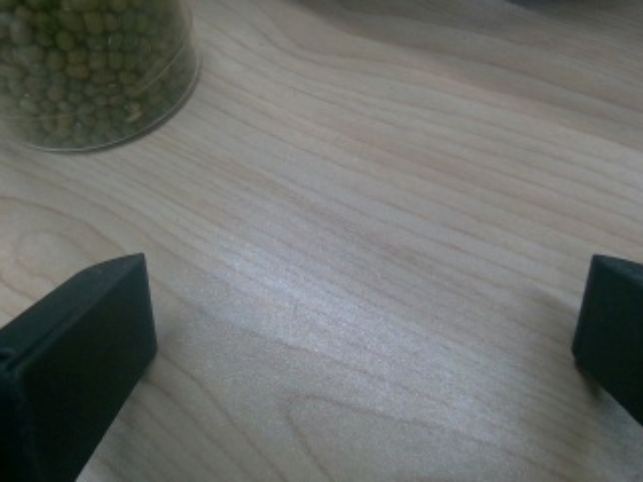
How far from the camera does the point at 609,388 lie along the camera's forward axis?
2.88 inches

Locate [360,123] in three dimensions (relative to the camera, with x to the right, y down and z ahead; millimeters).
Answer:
(10, -31, 116)

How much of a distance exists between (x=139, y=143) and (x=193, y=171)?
1.8cm

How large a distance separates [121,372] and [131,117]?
2.65 inches

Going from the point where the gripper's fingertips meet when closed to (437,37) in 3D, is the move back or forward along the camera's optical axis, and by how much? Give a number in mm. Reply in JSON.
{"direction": "forward", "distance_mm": 18}

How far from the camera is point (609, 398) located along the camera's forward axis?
0.083 m

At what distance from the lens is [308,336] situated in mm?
90

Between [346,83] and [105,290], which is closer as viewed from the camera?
[105,290]

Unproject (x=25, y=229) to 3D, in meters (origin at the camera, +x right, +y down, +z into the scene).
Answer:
(-0.070, -0.003, 0.103)

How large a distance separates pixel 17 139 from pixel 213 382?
8.1cm

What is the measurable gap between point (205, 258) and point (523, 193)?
0.076 meters

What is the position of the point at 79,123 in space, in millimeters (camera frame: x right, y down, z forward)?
(-57, -28, 103)

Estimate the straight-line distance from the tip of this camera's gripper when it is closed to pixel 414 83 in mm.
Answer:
54

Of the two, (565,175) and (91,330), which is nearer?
(91,330)

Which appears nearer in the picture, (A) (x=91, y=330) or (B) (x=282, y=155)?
(A) (x=91, y=330)

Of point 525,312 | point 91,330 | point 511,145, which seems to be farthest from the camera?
point 511,145

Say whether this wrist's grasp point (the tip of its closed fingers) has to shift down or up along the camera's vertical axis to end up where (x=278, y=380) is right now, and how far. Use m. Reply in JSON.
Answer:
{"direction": "down", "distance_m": 0.021}

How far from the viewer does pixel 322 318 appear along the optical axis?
9.1 centimetres

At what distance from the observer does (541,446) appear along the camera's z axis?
79 mm

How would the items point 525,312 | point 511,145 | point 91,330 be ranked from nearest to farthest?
point 91,330, point 525,312, point 511,145

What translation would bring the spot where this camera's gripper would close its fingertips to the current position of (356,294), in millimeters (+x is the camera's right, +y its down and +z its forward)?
(-2, 5, -19)

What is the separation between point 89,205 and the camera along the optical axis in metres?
0.106

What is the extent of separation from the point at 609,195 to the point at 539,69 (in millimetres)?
44

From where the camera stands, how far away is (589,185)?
0.345 ft

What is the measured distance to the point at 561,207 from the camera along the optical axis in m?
0.102

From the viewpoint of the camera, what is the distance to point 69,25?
8.5cm
